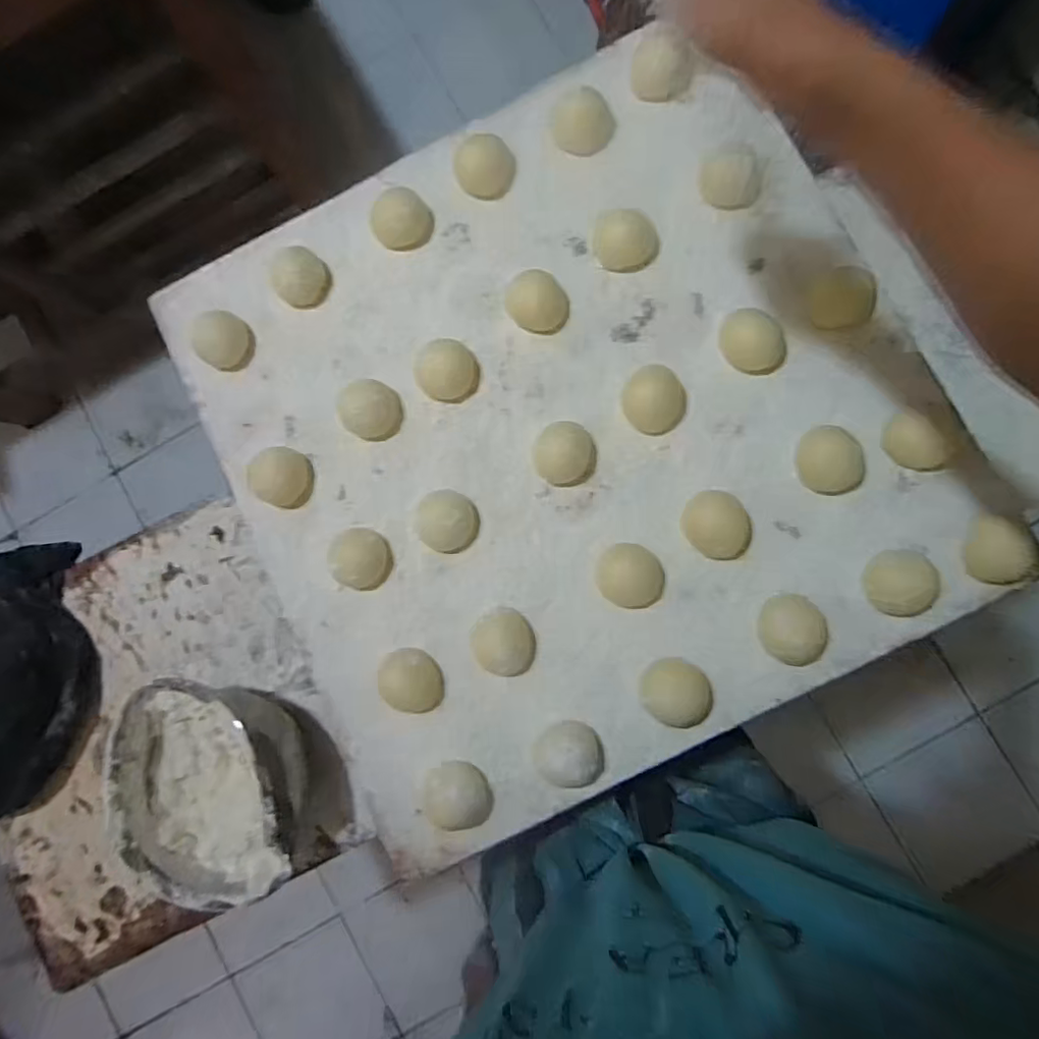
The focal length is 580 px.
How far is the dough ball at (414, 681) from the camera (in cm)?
48.4
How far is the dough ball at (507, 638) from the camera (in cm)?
47.9
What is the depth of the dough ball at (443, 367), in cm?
50.2
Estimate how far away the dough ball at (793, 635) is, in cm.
45.8
